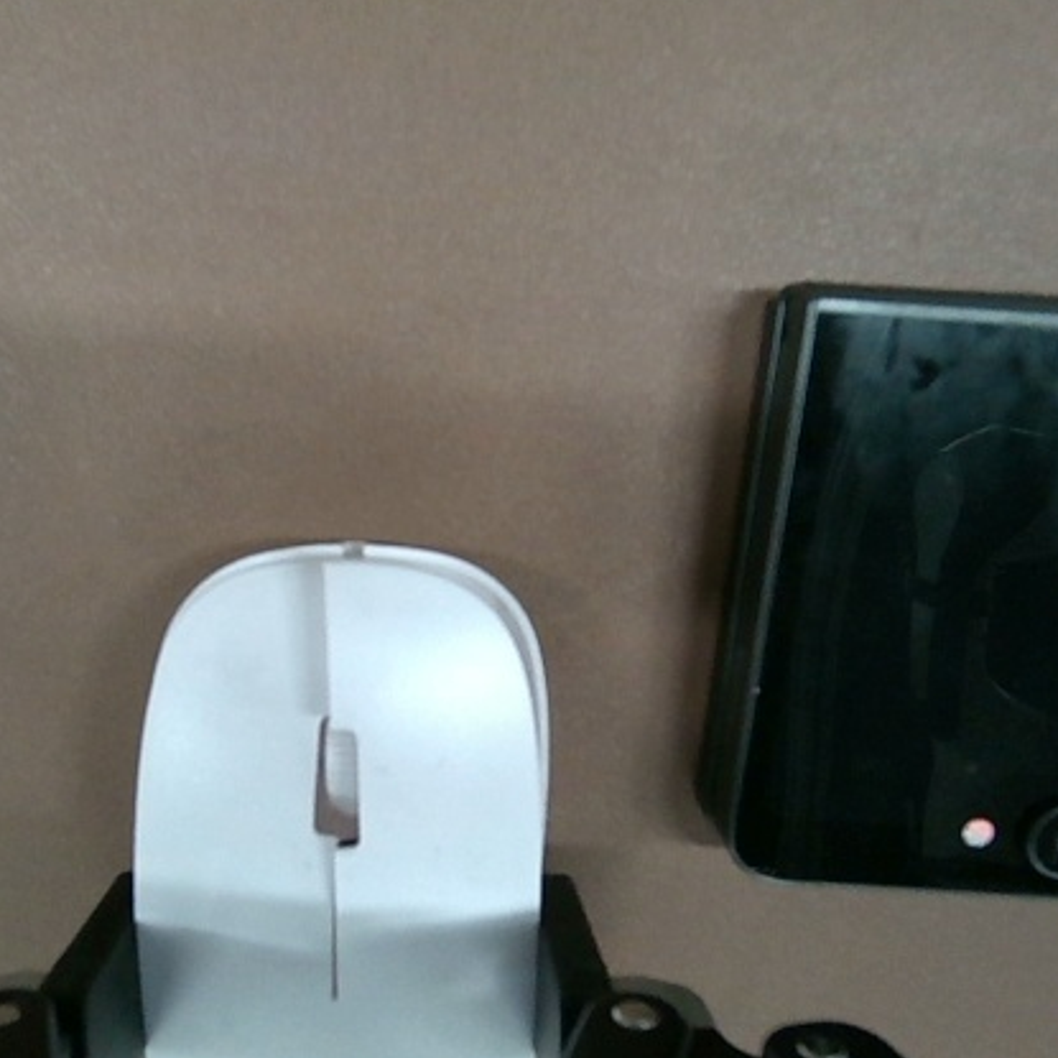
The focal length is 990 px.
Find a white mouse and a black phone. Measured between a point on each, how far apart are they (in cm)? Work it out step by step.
White mouse: pixel (350, 743), depth ~ 12.7 cm
Black phone: pixel (962, 702), depth ~ 13.6 cm
Gap across the image ~ 8.4 cm
Depth gap = 13.6 - 12.7 = 0.9 cm
Distance = sqrt(gap across the image**2 + depth gap**2) = sqrt(8.4**2 + 0.9**2) = 8.4 cm
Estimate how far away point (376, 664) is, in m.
0.127
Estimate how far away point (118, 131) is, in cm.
13.1
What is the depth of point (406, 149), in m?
0.131
